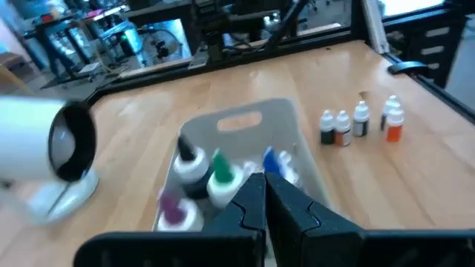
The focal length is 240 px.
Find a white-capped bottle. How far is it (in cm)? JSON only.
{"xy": [361, 110], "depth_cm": 29.9}
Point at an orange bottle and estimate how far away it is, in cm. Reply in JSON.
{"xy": [395, 121], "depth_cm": 28.4}
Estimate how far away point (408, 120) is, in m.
0.325
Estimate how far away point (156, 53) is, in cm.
329.5
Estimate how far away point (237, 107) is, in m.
0.292
